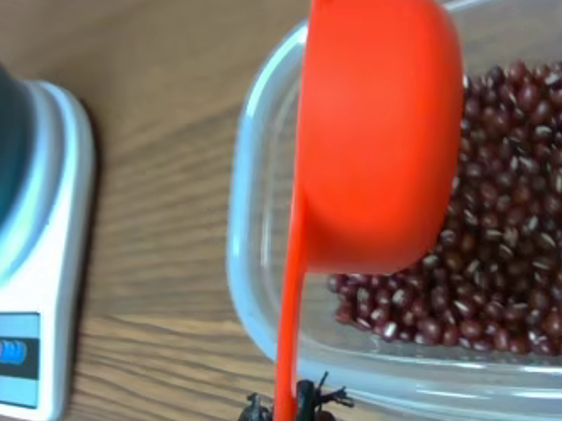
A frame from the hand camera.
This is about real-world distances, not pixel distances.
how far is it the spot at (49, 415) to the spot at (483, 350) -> About 249 mm
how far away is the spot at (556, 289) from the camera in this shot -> About 159 mm
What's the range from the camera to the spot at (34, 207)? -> About 328 mm
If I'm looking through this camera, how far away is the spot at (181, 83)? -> About 331 mm
